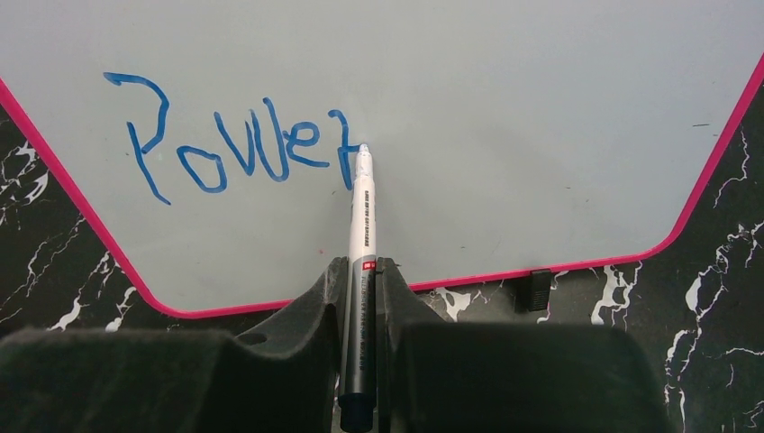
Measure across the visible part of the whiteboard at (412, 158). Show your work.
Physical span ≈ 34.4 cm
Edges: (43, 158), (714, 158)
Span in pixels = 714 - 43 = 671 px
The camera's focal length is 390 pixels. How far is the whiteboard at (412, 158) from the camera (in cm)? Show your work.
Distance = focal length × physical span / span in pixels = 390 × 34.4 / 671 = 20.0 cm
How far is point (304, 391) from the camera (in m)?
0.06
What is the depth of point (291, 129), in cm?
18.3
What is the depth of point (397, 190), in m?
0.21
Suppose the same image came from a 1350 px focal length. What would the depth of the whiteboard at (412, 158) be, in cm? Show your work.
Distance = focal length × physical span / span in pixels = 1350 × 34.4 / 671 = 69.2 cm
